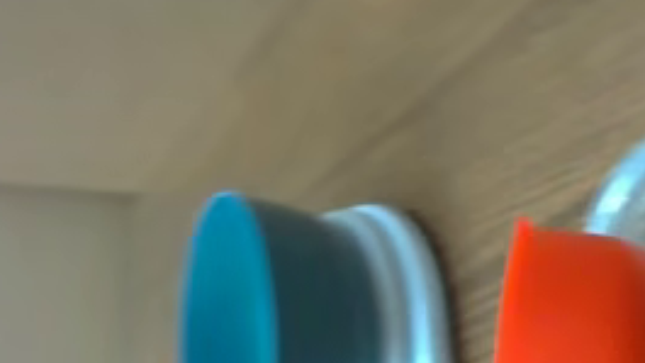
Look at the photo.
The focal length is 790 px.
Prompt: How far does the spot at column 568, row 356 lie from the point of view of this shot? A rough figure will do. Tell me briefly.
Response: Maybe 4 inches.

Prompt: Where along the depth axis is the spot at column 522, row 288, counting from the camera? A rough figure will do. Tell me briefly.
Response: It's roughly 5 inches from the lens.

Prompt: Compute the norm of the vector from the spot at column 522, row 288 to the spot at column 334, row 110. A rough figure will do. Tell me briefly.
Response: roughly 18 inches

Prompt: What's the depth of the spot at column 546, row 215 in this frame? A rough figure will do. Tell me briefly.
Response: Maybe 14 inches.

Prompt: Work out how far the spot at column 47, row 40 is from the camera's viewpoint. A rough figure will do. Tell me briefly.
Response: About 29 inches from the camera.

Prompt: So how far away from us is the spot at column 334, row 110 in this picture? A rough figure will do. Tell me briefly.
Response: The spot at column 334, row 110 sits about 23 inches away.

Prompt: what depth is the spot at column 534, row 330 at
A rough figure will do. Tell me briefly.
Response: 5 inches.

